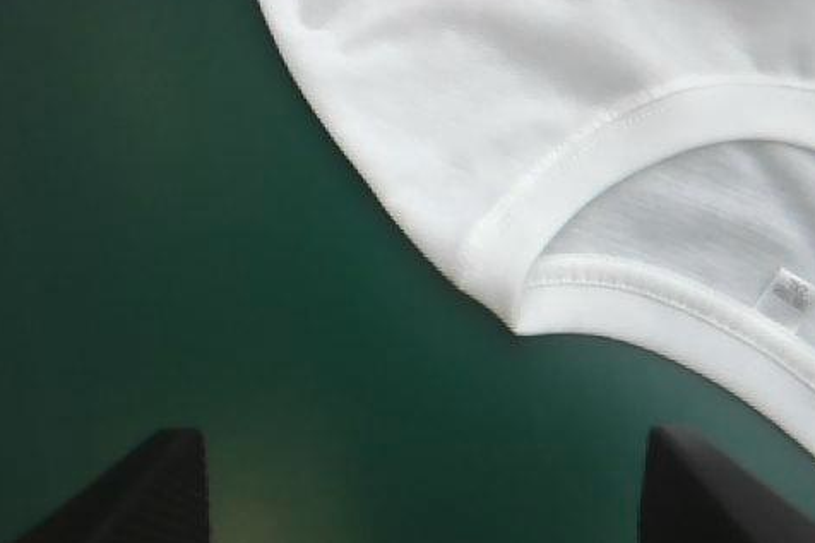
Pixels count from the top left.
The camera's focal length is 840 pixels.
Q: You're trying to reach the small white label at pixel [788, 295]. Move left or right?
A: Right
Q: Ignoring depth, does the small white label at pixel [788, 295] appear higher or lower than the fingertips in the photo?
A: Higher
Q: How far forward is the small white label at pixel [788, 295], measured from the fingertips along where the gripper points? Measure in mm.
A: 143 millimeters
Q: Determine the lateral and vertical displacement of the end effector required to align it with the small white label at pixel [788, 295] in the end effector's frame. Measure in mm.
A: Right: 114 millimeters and down: 31 millimeters
